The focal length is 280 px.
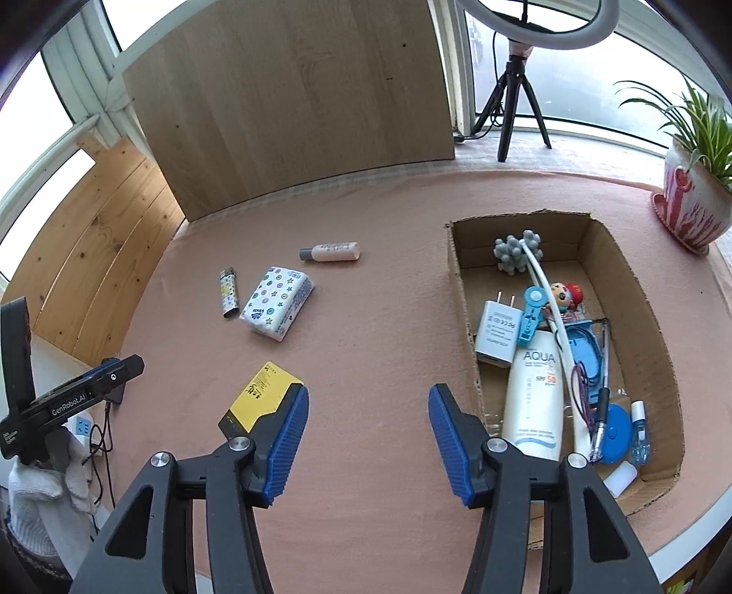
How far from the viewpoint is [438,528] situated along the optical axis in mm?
167

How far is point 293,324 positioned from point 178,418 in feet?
0.62

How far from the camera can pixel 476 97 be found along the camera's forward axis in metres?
0.40

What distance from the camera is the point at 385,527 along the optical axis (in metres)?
0.18

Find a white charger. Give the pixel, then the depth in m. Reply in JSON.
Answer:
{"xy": [496, 331], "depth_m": 0.208}

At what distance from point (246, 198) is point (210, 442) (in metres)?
0.43

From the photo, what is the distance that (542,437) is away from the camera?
0.15 m

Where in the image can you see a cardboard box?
[640,293]

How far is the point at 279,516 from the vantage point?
195mm

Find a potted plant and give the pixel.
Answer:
(695, 201)

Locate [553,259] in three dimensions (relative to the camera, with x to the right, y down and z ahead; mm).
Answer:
(202, -62, 253)

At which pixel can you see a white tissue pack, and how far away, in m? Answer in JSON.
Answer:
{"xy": [277, 303], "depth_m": 0.278}

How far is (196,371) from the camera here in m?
0.29

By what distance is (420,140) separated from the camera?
0.38m

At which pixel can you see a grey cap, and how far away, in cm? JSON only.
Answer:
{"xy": [306, 253], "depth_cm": 32.8}

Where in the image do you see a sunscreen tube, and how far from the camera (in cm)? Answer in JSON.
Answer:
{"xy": [535, 393], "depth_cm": 17.2}

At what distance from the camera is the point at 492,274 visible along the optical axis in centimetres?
26.4

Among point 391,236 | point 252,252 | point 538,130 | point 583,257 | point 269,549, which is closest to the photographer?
point 269,549

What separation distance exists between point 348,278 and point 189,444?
26.6 centimetres

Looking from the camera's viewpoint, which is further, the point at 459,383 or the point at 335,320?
the point at 335,320

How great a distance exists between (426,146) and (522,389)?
391mm

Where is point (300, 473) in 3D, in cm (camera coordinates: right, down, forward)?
(-5.8, 13.6, 21.4)

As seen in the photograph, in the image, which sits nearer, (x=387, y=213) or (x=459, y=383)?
(x=459, y=383)
